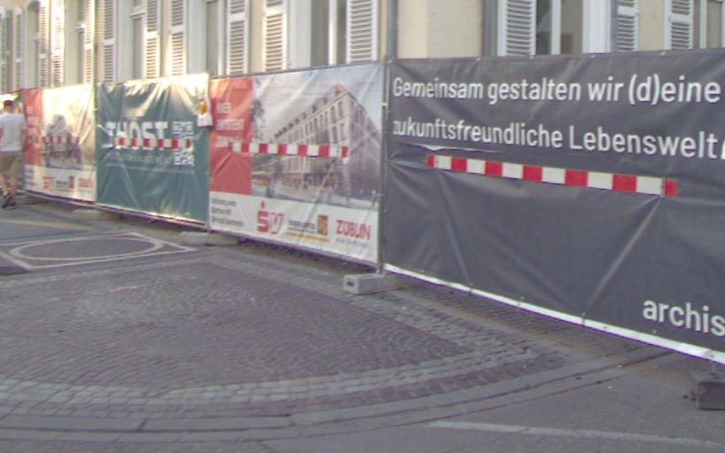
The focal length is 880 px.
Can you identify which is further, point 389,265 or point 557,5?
point 557,5

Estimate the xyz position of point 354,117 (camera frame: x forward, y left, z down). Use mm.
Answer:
(8197, 77, -987)

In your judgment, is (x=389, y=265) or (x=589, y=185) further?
(x=389, y=265)

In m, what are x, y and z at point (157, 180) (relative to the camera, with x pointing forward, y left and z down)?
(11.84, 2.75, -0.60)

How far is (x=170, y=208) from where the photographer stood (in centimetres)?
1158

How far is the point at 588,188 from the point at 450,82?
62.2 inches

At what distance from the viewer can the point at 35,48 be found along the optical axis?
18.5m

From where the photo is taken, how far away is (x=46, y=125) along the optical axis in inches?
588

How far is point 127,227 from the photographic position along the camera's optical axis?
12020 mm

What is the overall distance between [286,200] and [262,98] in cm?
115

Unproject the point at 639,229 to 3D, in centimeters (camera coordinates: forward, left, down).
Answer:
(562, -177, 1)

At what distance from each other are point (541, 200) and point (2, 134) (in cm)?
1146

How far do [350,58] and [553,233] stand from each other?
3704 millimetres

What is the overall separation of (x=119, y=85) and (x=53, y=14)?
17.0 feet

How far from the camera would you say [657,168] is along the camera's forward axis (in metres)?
5.51

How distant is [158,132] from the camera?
11685 millimetres

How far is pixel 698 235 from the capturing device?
5231 millimetres

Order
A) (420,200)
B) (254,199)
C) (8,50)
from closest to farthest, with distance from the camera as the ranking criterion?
(420,200)
(254,199)
(8,50)

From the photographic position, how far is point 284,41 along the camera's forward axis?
10.1 metres

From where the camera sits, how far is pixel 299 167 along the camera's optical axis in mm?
9000

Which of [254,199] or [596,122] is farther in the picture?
[254,199]

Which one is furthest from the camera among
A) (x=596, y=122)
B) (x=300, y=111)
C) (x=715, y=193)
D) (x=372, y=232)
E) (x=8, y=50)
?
(x=8, y=50)

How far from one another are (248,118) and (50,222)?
14.7ft
